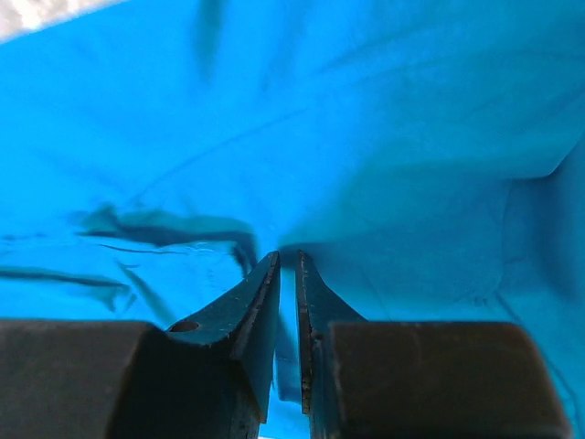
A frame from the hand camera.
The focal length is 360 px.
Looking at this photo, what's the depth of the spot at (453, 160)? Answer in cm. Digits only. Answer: 12.9
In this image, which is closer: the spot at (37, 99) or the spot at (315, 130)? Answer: spot at (315, 130)
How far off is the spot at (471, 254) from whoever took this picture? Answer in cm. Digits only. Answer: 14.0
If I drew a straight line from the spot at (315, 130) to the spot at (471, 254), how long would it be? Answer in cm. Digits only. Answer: 7.8
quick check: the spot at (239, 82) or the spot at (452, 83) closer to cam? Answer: spot at (452, 83)
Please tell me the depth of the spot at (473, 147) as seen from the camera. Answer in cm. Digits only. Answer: 12.5
